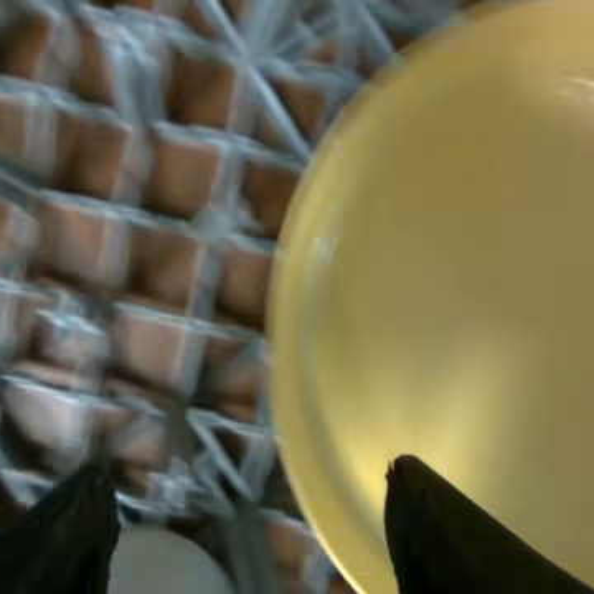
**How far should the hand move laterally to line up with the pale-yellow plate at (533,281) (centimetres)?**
right: 12.1 cm

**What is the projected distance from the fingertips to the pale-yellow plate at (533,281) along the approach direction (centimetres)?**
12.9 cm

